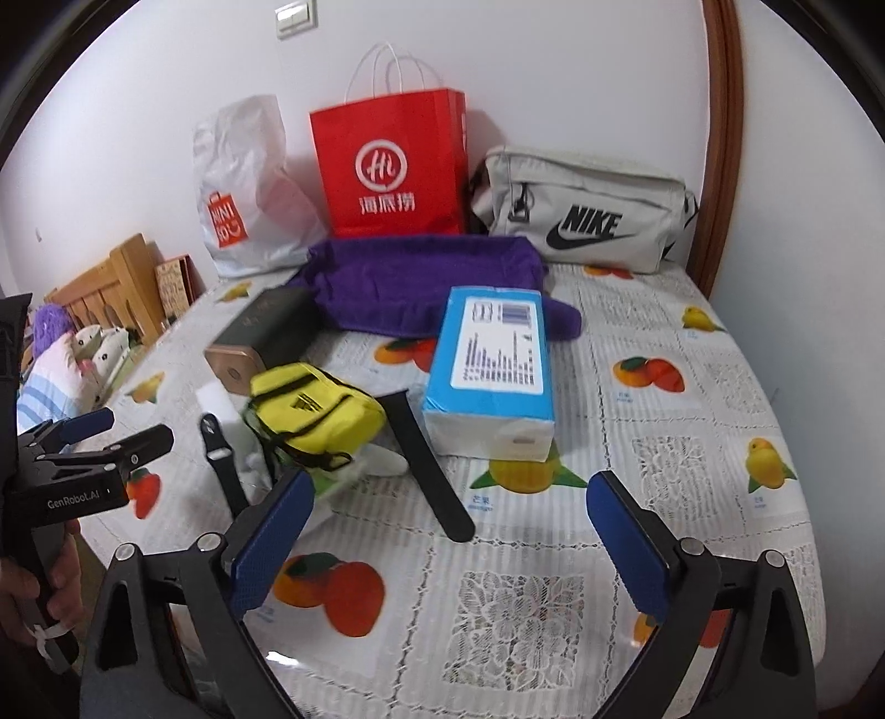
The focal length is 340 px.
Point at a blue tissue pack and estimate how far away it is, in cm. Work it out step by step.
Pixel: (492, 365)
Edge pixels: (430, 371), (550, 377)
Size in pixels = √((550 - 430)² + (377 - 371)²) = 120 px
True size ≈ 8.7 cm
Distance from the camera = focal length × true size / size in pixels = 340 × 8.7 / 120 = 24.6 cm
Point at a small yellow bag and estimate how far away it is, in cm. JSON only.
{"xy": [315, 409], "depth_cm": 22.7}
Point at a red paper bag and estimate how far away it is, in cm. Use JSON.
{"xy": [392, 166], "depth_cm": 44.8}
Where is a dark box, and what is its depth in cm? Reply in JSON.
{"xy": [260, 337], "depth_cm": 29.1}
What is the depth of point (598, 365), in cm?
32.5
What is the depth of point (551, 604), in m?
0.17
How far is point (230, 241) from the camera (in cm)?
47.2
